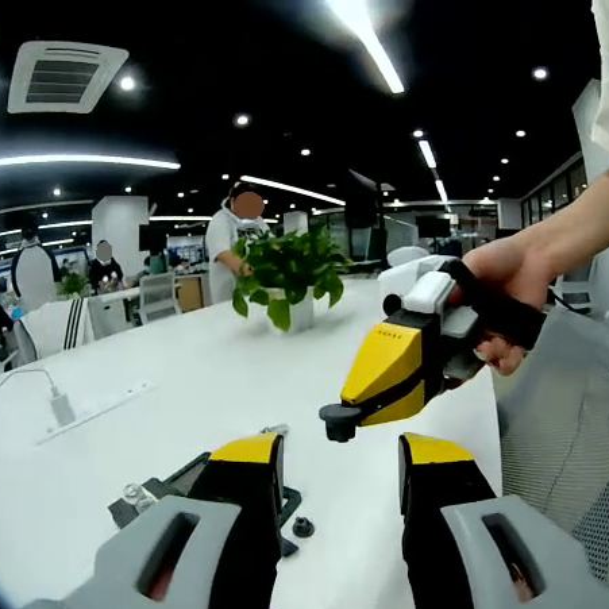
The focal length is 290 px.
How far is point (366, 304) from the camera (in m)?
1.111
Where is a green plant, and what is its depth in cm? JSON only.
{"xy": [296, 263], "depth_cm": 72.5}
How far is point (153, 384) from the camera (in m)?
0.470
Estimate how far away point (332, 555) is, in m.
0.163
